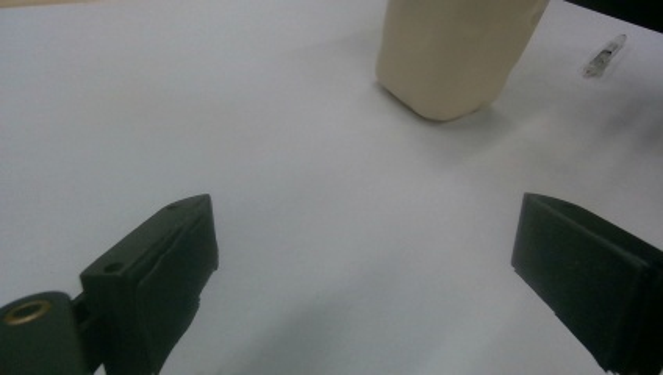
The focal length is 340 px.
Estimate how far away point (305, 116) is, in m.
0.24
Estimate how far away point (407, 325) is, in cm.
14.7
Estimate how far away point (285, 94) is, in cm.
25.8
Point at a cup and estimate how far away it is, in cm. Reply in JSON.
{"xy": [454, 55], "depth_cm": 20.7}
